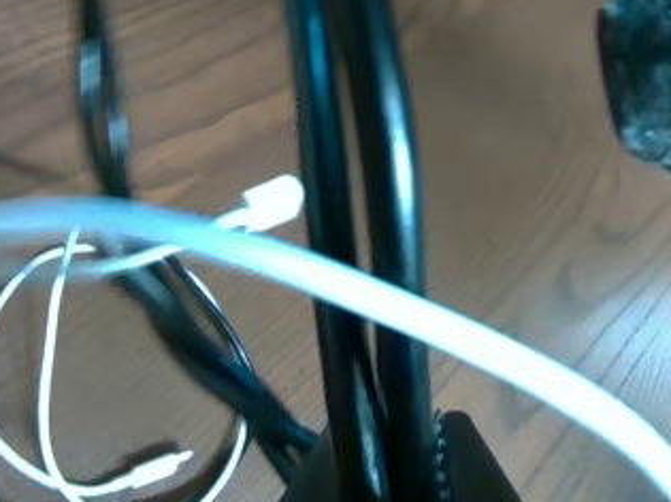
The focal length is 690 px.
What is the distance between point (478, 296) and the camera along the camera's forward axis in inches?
16.47

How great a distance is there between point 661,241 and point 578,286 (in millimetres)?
125

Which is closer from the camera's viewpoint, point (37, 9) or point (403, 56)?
point (37, 9)

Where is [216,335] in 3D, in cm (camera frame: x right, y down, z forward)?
(-5.3, 3.8, 32.5)

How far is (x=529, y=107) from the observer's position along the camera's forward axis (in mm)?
500

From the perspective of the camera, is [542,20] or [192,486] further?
[542,20]

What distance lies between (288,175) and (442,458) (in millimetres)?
299

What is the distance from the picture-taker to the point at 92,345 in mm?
297

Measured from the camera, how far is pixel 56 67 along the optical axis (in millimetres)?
320

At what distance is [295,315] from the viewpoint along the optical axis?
1.148 feet

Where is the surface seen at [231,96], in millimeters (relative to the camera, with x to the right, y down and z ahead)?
(-54, -81, 365)

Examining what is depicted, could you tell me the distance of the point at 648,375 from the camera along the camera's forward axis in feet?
1.592

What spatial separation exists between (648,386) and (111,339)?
0.370 m

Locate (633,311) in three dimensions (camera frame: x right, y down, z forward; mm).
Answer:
(221, 45, 497)

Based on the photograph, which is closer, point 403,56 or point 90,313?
point 90,313

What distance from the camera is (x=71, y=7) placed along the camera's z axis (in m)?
0.332

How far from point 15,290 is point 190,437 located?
0.093 meters

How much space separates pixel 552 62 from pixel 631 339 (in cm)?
22.3

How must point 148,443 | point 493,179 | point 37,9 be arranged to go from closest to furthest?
point 148,443, point 37,9, point 493,179

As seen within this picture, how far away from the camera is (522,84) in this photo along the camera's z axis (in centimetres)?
50.3

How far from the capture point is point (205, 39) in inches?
14.41

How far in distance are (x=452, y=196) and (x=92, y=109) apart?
0.216 m

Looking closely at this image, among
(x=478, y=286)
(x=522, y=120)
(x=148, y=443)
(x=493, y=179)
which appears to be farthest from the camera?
(x=522, y=120)
